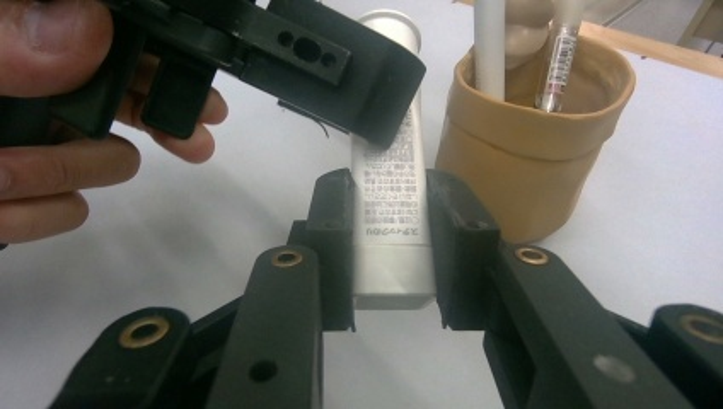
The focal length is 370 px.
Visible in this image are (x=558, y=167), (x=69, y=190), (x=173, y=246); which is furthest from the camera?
(x=173, y=246)

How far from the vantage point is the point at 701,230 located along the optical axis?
0.620 feet

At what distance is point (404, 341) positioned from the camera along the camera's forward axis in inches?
5.96

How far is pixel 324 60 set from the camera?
0.073m

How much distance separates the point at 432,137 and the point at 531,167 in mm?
107

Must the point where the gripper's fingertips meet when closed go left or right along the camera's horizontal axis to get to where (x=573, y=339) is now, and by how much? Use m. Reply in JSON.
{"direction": "right", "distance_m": 0.020}

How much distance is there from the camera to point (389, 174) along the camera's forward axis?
3.45 inches

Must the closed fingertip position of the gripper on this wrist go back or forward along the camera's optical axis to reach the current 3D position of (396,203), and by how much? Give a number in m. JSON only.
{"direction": "back", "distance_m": 0.028}

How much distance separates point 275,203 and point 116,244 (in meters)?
0.082

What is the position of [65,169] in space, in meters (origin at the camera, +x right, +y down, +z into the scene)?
(-0.091, -0.011, 0.114)

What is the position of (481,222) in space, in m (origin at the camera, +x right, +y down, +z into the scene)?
(0.023, 0.004, 0.072)

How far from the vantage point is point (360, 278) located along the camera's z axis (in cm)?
7.8

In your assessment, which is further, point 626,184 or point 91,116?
point 626,184

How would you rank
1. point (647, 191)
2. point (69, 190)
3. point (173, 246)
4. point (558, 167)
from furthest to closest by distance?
point (647, 191), point (173, 246), point (558, 167), point (69, 190)

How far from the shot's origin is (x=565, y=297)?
59mm

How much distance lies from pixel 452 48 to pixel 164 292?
30.2 cm

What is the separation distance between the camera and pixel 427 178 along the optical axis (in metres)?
0.090

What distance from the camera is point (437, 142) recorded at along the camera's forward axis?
0.789 ft

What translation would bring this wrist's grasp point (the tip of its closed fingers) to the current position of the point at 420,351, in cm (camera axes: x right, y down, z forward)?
(1.5, 5.3, 3.6)

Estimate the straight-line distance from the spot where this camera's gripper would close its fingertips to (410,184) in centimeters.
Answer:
2.8

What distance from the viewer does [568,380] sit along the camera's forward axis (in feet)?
0.153

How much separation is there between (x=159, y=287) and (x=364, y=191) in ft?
0.435

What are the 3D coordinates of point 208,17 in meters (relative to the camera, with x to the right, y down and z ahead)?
(-0.033, -0.040, 0.079)

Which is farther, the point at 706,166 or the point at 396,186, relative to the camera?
the point at 706,166

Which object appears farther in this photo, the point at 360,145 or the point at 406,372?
the point at 406,372
